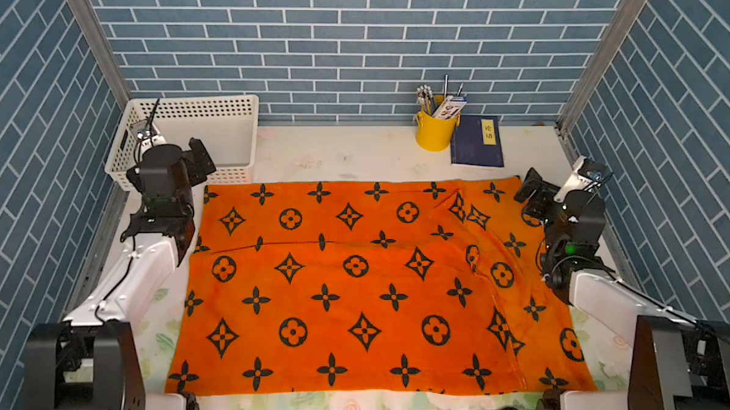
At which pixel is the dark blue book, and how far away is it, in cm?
(476, 138), 119.7 cm
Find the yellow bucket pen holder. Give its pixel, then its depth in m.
(436, 133), 1.153 m
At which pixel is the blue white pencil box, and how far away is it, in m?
(455, 104), 1.042 m
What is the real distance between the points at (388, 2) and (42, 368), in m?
0.878
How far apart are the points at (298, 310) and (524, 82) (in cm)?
80.2
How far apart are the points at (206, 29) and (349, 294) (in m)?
0.676
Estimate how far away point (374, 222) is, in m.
1.031
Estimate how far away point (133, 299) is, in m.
0.500
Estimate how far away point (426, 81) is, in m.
1.152
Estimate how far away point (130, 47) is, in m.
1.080
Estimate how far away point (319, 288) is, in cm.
93.1
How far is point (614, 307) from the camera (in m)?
0.560
